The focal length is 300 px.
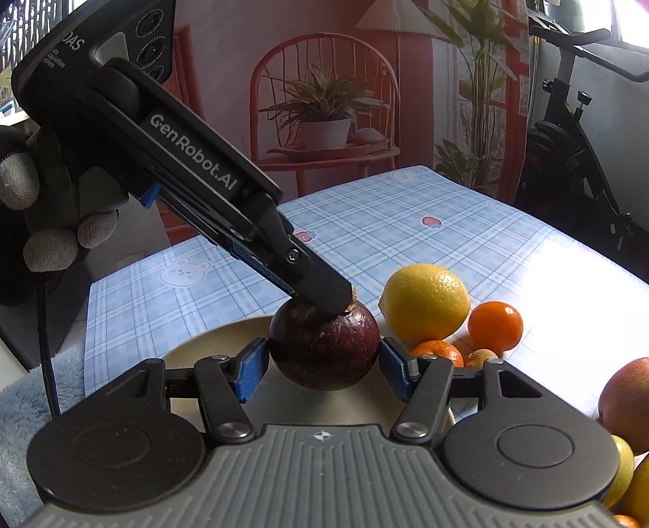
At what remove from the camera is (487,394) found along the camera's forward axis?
2.56 inches

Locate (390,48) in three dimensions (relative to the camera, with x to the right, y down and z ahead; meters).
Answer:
(0.182, -0.587, 0.635)

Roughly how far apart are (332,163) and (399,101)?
26.4cm

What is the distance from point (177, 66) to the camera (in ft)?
1.888

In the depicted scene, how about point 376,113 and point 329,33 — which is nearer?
point 329,33

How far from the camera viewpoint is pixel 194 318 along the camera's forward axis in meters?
0.249

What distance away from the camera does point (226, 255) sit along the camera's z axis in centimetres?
33.1

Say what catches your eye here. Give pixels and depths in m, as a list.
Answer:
- plate (211, 341): 0.198 m

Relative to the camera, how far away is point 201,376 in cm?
8.0

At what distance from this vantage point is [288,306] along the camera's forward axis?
133 mm

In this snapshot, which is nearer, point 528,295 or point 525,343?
point 525,343

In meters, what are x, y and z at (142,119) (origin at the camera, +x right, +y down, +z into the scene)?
(-0.055, -0.046, 0.073)

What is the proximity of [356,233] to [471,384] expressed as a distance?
0.271 metres

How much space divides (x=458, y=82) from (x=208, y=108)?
2.323 ft

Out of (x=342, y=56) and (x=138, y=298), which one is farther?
(x=342, y=56)

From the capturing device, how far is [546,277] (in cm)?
24.6

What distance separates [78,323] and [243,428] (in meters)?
1.417

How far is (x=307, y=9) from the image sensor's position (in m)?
0.550
